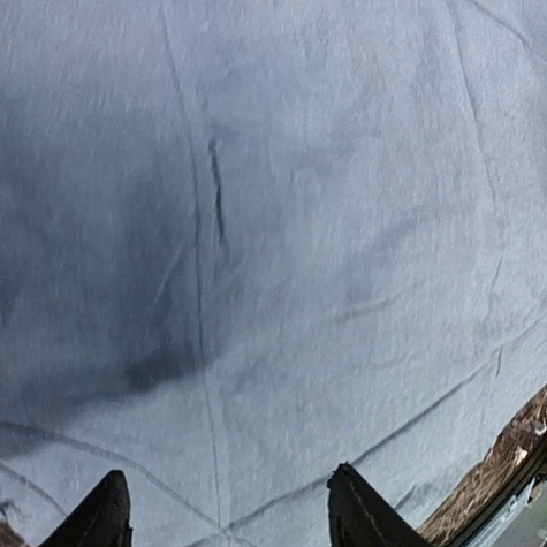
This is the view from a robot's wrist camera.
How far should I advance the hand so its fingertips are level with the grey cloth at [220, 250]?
Approximately 7.4 centimetres.

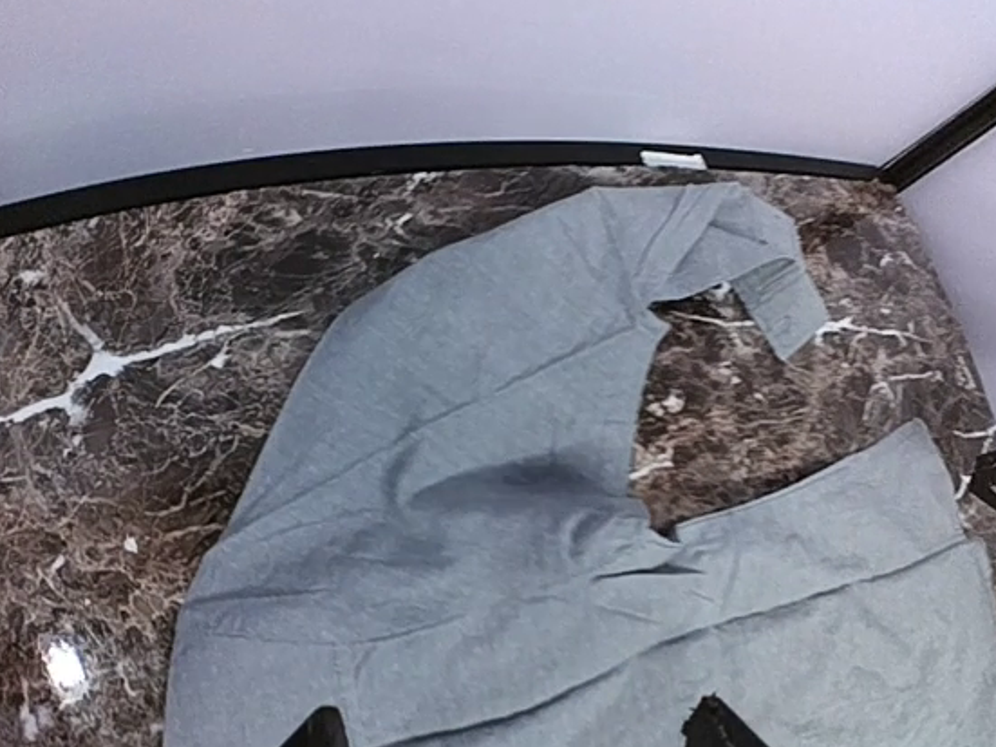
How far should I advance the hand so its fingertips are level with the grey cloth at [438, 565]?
Approximately 15.7 centimetres.

